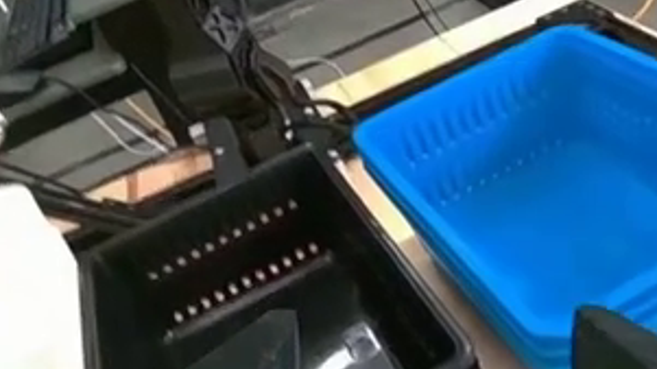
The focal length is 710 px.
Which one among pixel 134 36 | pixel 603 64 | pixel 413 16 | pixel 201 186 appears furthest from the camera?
pixel 413 16

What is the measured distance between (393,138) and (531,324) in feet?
0.431

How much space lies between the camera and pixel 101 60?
3.728 ft

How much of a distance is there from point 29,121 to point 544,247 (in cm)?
94.9

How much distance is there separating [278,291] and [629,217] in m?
0.159

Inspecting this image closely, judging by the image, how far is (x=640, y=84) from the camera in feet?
0.930

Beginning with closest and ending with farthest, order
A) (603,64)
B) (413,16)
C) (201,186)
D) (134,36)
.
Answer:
(603,64) < (201,186) < (134,36) < (413,16)

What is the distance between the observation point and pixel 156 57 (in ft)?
3.508

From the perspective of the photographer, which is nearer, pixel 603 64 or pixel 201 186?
pixel 603 64

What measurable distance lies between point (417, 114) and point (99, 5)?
837 millimetres

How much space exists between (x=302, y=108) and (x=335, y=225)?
1.471ft

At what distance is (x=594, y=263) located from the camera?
27.7 cm

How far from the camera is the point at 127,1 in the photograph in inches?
40.11

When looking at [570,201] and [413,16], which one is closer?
[570,201]

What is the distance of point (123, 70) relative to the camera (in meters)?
1.106

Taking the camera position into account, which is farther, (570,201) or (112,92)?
(112,92)

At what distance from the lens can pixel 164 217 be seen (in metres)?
0.314

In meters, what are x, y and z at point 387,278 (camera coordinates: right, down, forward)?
(0.022, 0.035, 0.263)

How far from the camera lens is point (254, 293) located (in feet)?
1.085

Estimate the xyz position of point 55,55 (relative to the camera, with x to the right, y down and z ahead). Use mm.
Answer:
(-425, -200, 1147)

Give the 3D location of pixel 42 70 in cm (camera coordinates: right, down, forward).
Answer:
(-44.2, -17.5, 113.8)

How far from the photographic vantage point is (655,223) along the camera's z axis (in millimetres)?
283

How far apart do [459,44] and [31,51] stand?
0.679m
